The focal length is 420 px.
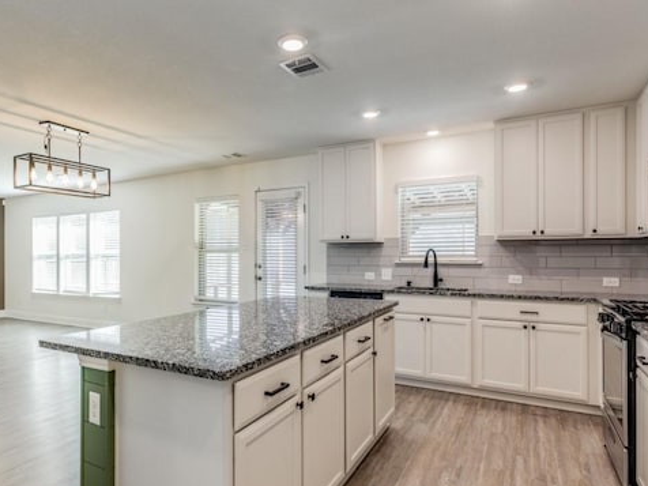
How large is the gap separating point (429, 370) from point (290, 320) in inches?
89.8

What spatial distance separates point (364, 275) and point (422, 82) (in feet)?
8.15

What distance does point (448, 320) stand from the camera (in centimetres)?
407

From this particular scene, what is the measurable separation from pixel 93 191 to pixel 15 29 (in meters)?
2.03

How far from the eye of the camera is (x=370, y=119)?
13.0 ft

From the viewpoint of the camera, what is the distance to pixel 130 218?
6.96 metres

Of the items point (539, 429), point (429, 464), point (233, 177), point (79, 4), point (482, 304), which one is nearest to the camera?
point (79, 4)

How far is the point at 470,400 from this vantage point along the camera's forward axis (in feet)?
12.9

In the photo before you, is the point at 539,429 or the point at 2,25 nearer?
the point at 2,25

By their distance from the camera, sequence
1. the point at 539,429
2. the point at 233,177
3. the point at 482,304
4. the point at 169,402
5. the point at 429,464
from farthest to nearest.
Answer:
the point at 233,177
the point at 482,304
the point at 539,429
the point at 429,464
the point at 169,402

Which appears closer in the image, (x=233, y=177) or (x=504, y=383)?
(x=504, y=383)

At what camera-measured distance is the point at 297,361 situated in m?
1.88

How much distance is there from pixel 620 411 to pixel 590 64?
7.19ft

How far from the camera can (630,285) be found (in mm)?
3885

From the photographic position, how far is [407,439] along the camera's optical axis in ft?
10.2

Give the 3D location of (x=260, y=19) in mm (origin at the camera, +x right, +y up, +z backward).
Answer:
(-342, 1187, -2213)

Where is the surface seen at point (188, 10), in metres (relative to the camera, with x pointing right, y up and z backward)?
(-0.69, 1.19, -2.09)

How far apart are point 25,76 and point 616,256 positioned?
4974mm

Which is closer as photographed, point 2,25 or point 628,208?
point 2,25

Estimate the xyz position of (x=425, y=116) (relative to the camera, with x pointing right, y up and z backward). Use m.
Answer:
(0.92, 1.17, -3.95)

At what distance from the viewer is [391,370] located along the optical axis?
3.23 meters

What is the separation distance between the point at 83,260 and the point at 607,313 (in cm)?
788

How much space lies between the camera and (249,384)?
154cm
